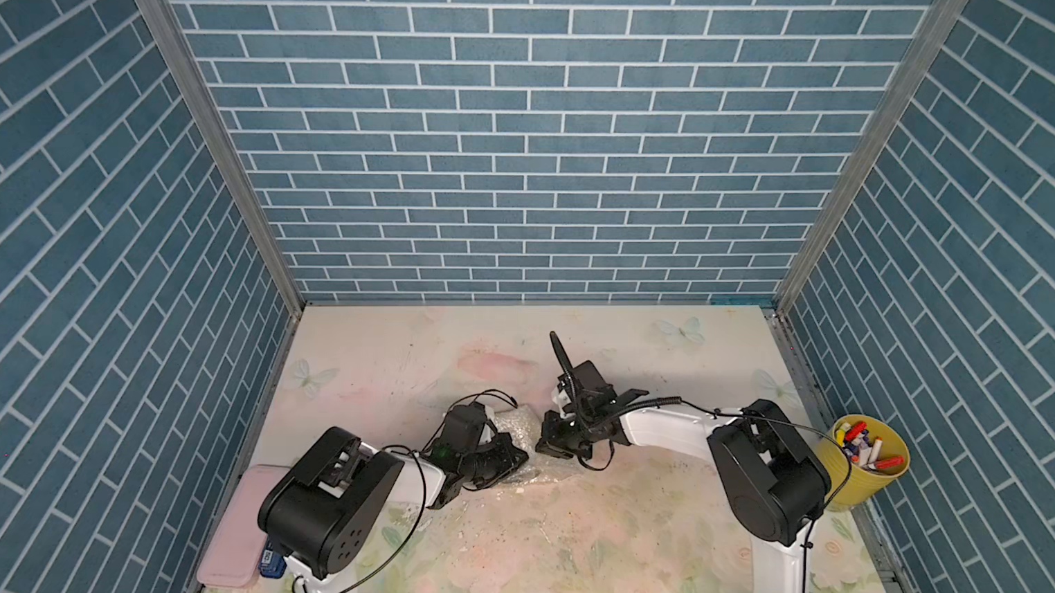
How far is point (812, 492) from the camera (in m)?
0.543
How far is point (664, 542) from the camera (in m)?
0.878
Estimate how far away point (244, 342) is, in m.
1.046
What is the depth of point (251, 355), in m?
1.075
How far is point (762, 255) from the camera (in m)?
1.168
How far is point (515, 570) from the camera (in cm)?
84.3
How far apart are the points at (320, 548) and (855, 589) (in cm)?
83.9
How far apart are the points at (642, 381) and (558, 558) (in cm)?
41.7
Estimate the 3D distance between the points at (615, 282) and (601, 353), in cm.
19.2
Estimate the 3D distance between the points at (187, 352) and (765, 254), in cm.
118.4
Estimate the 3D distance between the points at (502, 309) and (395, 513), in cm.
54.6
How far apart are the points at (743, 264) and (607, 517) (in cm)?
68.1
